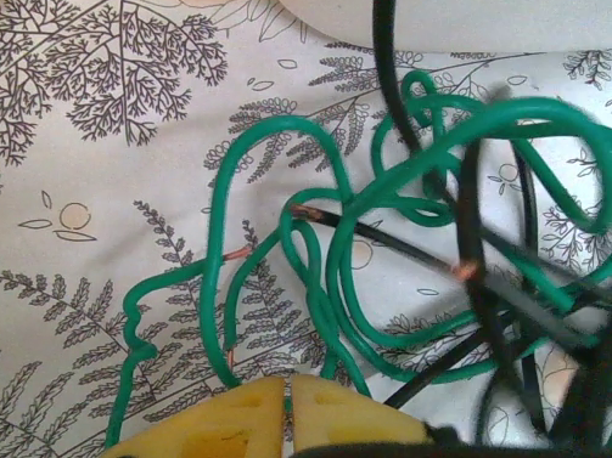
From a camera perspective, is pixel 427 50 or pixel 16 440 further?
pixel 427 50

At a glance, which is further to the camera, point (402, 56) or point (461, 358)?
point (402, 56)

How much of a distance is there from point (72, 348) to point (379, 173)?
90 millimetres

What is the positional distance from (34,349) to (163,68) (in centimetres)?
8.0

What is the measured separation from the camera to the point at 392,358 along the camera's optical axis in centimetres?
12.2

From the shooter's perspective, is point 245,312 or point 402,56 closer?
point 245,312

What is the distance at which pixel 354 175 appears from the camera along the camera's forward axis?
0.131 meters

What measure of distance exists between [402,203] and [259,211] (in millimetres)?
38

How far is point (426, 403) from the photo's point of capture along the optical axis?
0.121 metres

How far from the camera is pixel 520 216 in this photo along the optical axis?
0.448 feet

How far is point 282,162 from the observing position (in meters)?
0.129

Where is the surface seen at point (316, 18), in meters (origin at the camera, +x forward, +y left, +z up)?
(0.127, -0.003, 0.057)

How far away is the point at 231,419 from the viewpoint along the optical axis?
73mm

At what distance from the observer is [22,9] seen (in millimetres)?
127

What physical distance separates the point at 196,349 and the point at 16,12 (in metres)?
0.105

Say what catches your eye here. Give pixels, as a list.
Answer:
- green cable (471, 131)
- black lead (383, 32)

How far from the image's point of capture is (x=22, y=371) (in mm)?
107

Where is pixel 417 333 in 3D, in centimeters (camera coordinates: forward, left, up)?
(12.3, -2.9, -2.7)
